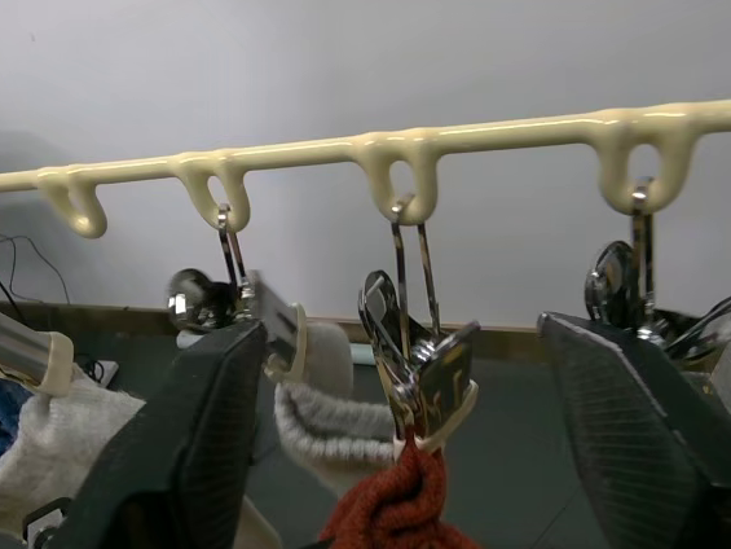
<question>Which sits further from the lens, the surface at (611, 143) or the surface at (188, 459)?</question>
<answer>The surface at (611, 143).</answer>
<question>Taking depth into account, what's the distance between the surface at (610, 515) and the surface at (255, 376) in cm? Round it. Spell it out.</question>
<answer>Six centimetres.</answer>
<question>how far away is the surface at (175, 417) from the camera in this shot
Give it in cm. Round it. Spell it out.</question>
<answer>Seven centimetres.</answer>
<question>Determine the distance from the surface at (611, 143) to the surface at (216, 339). Give it in cm. Round it. Spell it out.</question>
<answer>Ten centimetres.</answer>
<question>I need to know: is the surface at (608, 145) nearer the camera than the surface at (216, 339) is?</question>
<answer>No.</answer>
<question>How far off is the surface at (610, 515) from whoever took this picture in cm? Round it. Spell it out.</question>
<answer>Eight centimetres.</answer>
<question>How far is the surface at (188, 459) away from the surface at (608, 145) in cm? Round it. Spell it out.</question>
<answer>Eleven centimetres.</answer>
